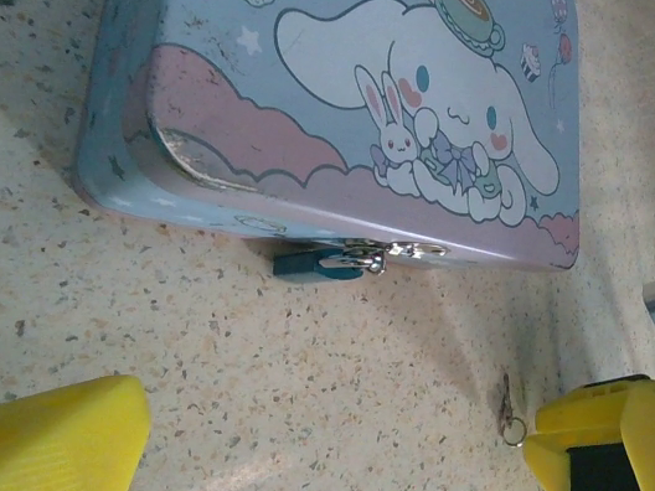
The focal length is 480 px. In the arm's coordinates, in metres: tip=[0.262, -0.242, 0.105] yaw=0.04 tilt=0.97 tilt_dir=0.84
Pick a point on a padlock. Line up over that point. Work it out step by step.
Padlock: at (309, 262)
Spot straight below the gripper: (183, 361)
Offset right in the image ≈ 0.033 m
Offset up in the image ≈ 0.034 m
Image right, in the arm's axes = (cos(yaw), sin(yaw)) = (cos(0.04), sin(0.04)) = (0.999, 0.040)
Image up, in the arm's axes = (-sin(yaw), cos(yaw)) = (-0.040, 0.999)
Move = offset right × image right + offset up × image up = 0.033 × (0.999, 0.040) + 0.034 × (-0.040, 0.999) = (0.032, 0.035) m
New position = tip + move = (0.262, -0.242) + (0.032, 0.035) = (0.294, -0.207) m
Distance to move = √(0.032² + 0.035²) = 0.047 m
Lined up to begin with (within 0.02 m)? 0.047 ≥ 0.02, so no
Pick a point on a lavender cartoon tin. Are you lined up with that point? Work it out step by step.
Lavender cartoon tin: at (352, 65)
Spot straight below the gripper: (183, 361)
Offset right in the image ≈ 0.005 m
Offset up in the image ≈ 0.078 m
Image right, in the arm's axes = (cos(yaw), sin(yaw)) = (cos(0.04), sin(0.04)) = (0.999, 0.040)
Image up, in the arm's axes = (-sin(yaw), cos(yaw)) = (-0.040, 0.999)
Move = offset right × image right + offset up × image up = 0.005 × (0.999, 0.040) + 0.078 × (-0.040, 0.999) = (0.002, 0.078) m
New position = tip + move = (0.262, -0.242) + (0.002, 0.078) = (0.264, -0.164) m
Distance to move = √(0.002² + 0.078²) = 0.078 m
Lined up (within 0.02 m)? 0.078 ≥ 0.02, so no
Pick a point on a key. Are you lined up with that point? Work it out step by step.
Key: at (507, 403)
Spot straight below the gripper: (183, 361)
Offset right in the image ≈ 0.195 m
Offset up in the image ≈ -0.039 m
Image right, in the arm's axes = (cos(yaw), sin(yaw)) = (cos(0.04), sin(0.04)) = (0.999, 0.040)
Image up, in the arm's axes = (-sin(yaw), cos(yaw)) = (-0.040, 0.999)
Move = offset right × image right + offset up × image up = 0.195 × (0.999, 0.040) + (-0.039) × (-0.040, 0.999) = (0.196, -0.031) m
New position = tip + move = (0.262, -0.242) + (0.196, -0.031) = (0.458, -0.273) m
Distance to move = √(0.196² + (-0.031)²) = 0.198 m
Lined up (within 0.02 m)? 0.198 ≥ 0.02, so no
